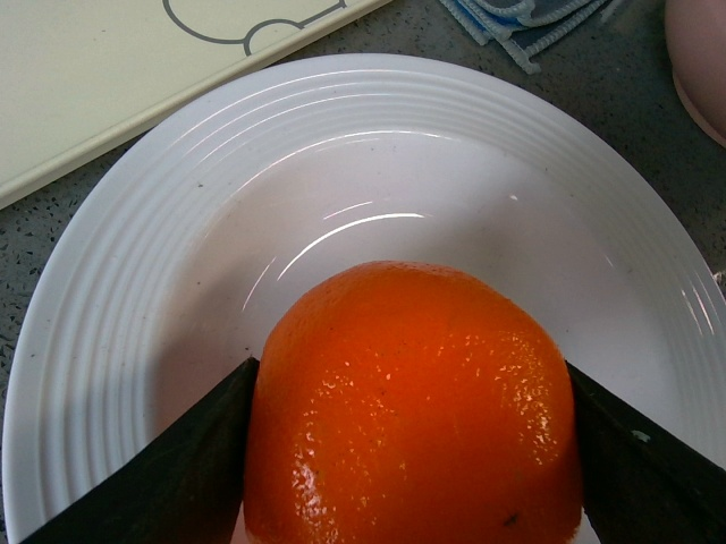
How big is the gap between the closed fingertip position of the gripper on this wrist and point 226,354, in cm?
6.0

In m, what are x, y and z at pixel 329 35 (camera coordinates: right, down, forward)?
(-0.014, -0.105, 0.194)

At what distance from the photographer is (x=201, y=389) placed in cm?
12.8

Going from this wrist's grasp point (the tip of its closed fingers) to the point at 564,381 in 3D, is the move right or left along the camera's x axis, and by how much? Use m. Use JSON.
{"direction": "right", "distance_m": 0.030}

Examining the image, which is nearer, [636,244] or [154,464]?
[154,464]

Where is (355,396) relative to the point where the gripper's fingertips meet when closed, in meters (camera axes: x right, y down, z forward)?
(-0.010, -0.002, -0.026)

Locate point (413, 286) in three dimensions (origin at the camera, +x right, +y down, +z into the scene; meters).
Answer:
(0.010, 0.002, 0.087)

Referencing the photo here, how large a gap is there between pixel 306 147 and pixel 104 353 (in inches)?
3.32

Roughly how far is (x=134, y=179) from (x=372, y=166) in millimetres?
75

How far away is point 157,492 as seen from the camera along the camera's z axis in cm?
6.2

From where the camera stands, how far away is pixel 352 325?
0.081 metres

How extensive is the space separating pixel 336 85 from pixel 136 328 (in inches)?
3.85

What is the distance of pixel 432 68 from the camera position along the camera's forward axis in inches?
6.27

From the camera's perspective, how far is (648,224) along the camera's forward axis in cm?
15.9

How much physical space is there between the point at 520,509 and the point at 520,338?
2.9 cm

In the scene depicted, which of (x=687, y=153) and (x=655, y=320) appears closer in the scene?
(x=655, y=320)

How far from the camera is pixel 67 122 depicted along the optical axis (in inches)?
6.32

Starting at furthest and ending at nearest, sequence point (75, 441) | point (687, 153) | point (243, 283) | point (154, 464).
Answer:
point (687, 153) > point (243, 283) > point (75, 441) > point (154, 464)

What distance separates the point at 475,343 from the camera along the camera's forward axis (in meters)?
0.081

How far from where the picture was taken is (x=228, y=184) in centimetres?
13.7

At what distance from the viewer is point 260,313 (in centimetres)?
14.3

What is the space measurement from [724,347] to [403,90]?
0.137m

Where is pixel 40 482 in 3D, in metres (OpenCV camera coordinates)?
(-0.071, 0.045, 0.098)

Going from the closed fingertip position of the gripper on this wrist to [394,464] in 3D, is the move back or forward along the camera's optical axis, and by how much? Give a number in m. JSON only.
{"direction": "back", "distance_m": 0.028}

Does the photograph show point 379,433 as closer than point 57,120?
Yes

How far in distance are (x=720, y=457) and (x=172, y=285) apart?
0.572 feet

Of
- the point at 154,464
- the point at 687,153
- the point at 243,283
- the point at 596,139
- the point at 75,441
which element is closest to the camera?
the point at 154,464
